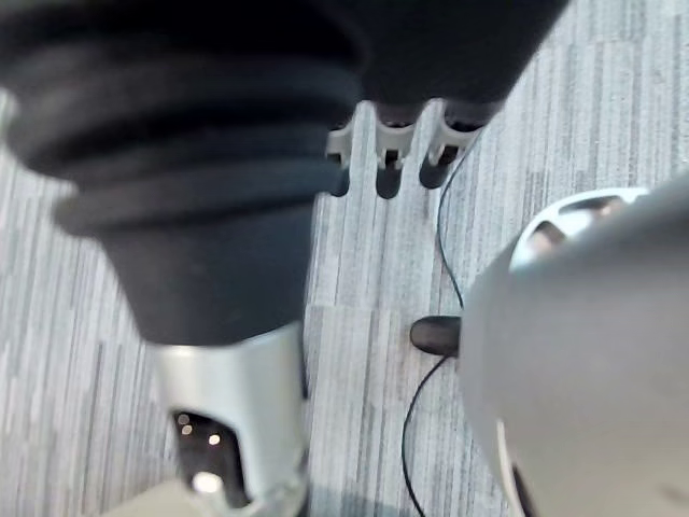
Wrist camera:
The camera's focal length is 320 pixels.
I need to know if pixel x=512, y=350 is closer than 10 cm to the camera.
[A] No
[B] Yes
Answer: A
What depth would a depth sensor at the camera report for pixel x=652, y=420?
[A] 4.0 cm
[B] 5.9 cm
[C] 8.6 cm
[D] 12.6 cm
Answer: C
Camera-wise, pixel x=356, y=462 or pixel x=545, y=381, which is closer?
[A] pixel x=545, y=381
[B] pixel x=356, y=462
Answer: A
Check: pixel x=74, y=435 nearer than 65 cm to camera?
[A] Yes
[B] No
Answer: B
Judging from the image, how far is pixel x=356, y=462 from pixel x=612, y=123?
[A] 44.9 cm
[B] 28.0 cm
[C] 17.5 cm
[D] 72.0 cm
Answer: D
